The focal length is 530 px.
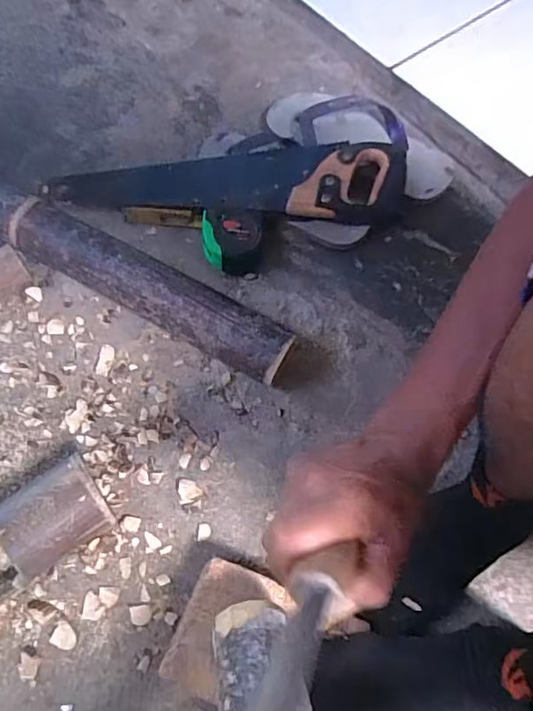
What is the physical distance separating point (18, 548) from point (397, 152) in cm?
62.2

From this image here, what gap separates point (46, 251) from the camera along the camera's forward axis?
59.4cm

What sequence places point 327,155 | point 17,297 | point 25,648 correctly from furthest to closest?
point 327,155 → point 17,297 → point 25,648

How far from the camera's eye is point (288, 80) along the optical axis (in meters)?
0.790

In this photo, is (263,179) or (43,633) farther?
(263,179)

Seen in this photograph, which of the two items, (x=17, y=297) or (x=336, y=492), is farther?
(x=17, y=297)

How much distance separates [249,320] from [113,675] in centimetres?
37.2

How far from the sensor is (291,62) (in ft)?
2.617

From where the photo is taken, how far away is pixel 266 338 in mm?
559

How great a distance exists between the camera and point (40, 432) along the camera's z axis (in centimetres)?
55.8

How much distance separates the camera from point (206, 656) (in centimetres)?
44.1

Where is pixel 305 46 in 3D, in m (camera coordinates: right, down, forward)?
(0.049, -0.439, 0.798)

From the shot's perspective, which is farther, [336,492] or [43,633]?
[43,633]

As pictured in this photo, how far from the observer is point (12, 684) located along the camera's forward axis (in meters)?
0.448

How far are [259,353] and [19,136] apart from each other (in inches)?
19.20

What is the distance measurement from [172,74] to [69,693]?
0.800 m

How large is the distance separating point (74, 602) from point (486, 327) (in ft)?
1.436

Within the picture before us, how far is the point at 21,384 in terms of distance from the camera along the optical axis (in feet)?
1.896

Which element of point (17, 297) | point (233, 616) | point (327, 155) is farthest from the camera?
point (327, 155)

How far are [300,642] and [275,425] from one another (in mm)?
338

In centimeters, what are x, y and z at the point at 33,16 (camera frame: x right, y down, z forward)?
(-36.8, -53.0, 81.3)

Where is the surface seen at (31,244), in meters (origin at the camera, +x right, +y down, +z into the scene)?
(-0.279, -0.131, 0.597)

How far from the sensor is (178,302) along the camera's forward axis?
0.567m
